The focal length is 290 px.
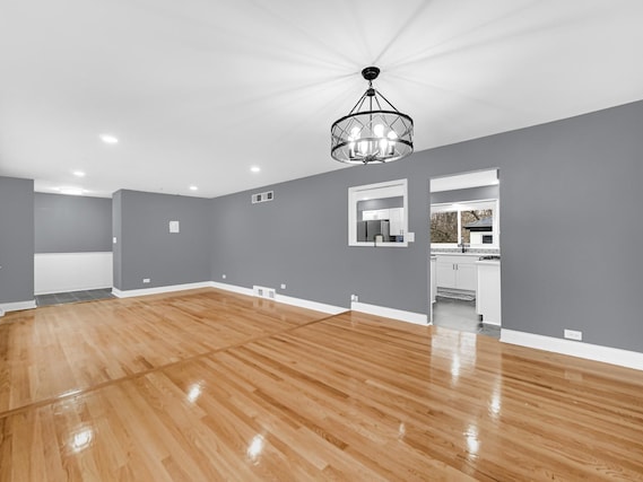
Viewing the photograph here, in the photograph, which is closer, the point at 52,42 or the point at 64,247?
the point at 52,42

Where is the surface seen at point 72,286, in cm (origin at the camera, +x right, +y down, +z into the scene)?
(-646, 117, 763)

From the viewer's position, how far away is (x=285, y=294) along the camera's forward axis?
6122 mm

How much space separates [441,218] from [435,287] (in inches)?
87.2

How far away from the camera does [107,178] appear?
228 inches

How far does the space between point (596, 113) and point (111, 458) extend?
485 centimetres

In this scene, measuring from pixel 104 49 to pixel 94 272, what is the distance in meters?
7.95

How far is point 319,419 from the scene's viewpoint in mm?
2028

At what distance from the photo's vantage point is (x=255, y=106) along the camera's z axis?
9.17ft

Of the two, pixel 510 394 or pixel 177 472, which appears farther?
pixel 510 394

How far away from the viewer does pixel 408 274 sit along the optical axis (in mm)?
4274

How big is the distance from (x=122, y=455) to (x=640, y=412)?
345cm

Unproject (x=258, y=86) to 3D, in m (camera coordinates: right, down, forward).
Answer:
(-0.53, -1.30, 2.43)

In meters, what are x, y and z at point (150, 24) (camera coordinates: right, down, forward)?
(-1.00, -1.28, 1.72)

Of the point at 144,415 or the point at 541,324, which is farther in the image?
the point at 541,324

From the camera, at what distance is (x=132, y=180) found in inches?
233

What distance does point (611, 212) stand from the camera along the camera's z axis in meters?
2.79

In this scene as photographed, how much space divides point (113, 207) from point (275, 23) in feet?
25.1

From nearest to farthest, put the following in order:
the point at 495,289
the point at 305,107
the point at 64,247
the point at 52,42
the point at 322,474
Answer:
the point at 322,474
the point at 52,42
the point at 305,107
the point at 495,289
the point at 64,247

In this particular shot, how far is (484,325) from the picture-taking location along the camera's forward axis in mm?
4129

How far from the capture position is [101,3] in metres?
1.57

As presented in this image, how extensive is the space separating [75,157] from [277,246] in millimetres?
3614

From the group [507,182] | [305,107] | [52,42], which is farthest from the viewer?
[507,182]
